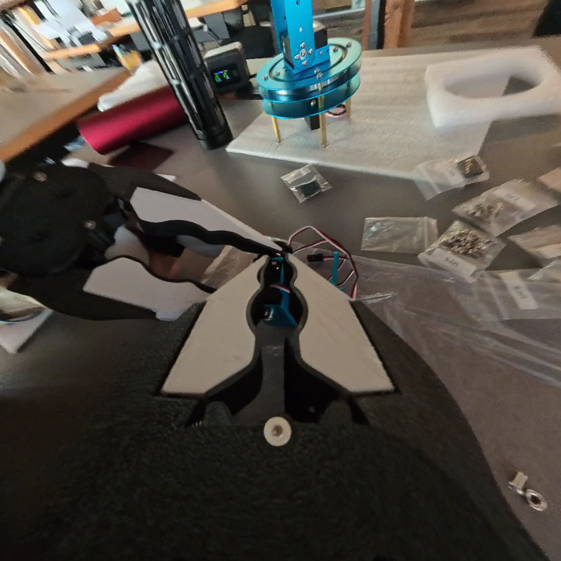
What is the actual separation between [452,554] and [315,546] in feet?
0.07

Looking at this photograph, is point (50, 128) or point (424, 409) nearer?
point (424, 409)

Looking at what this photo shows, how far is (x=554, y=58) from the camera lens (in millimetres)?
290

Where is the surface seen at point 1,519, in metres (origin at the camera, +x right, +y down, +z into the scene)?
(-0.196, 0.169, 0.165)

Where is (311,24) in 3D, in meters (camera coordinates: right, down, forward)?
(0.030, -0.246, 0.228)

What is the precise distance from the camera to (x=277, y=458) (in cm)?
4.8

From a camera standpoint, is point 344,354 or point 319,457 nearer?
point 319,457

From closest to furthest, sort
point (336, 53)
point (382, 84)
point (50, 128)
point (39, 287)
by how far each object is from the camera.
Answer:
point (39, 287) < point (336, 53) < point (382, 84) < point (50, 128)

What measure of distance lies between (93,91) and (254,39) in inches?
39.54

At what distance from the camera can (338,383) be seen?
65mm

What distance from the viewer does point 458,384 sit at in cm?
14.6

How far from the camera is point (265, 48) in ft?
4.57

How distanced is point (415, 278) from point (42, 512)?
317 mm

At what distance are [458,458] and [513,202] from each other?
235mm

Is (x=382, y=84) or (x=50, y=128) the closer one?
(x=382, y=84)

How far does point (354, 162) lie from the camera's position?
0.899ft

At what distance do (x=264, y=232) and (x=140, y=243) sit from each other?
0.399 ft

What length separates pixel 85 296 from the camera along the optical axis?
0.13 meters

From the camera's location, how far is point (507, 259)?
0.18 metres

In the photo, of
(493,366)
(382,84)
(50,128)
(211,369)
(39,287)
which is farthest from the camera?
(50,128)

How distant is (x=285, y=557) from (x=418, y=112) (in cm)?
39.7

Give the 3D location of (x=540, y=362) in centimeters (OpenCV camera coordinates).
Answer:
(15.6, 4.9, 14.2)

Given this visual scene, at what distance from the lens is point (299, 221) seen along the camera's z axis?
0.25m
